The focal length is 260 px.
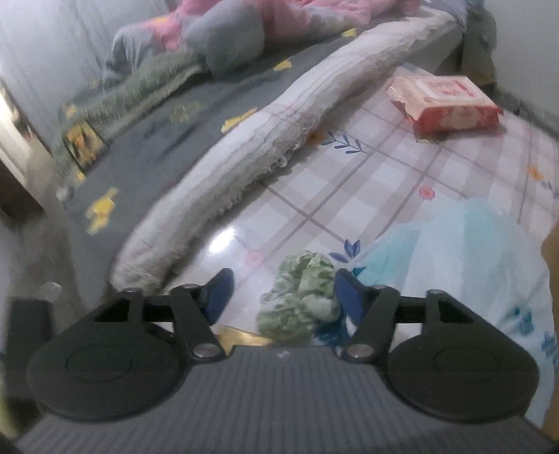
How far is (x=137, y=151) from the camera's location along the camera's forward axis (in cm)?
39.8

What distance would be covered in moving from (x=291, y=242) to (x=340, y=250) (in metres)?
0.054

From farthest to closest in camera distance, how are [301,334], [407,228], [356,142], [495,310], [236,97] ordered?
[236,97] > [356,142] > [407,228] > [301,334] > [495,310]

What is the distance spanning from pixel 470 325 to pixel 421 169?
29.6 cm

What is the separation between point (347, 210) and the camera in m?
0.295

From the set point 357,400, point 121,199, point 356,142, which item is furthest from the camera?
point 356,142

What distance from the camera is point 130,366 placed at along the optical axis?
46mm

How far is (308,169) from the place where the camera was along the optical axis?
338 mm

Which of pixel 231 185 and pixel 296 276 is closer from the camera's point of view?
pixel 296 276

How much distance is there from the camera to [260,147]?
317 millimetres

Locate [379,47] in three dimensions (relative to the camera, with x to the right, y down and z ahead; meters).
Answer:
(0.206, -0.362, 0.447)

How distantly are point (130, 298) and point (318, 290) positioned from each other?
15.4 cm

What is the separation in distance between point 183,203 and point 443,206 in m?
0.304

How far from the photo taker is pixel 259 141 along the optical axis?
1.043ft

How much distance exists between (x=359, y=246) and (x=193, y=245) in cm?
19.1

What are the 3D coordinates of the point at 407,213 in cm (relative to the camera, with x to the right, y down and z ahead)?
(14.1, -0.3, 27.5)

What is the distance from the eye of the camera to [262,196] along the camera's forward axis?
32.4 centimetres

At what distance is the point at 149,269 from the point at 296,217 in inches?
7.06

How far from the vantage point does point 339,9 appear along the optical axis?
57.9 cm

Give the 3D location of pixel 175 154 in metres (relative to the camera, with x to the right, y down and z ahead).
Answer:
(-0.151, -0.086, 0.336)

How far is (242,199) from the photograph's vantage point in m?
0.324

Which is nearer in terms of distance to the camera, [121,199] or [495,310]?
[495,310]

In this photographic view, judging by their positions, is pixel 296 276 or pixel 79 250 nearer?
pixel 296 276
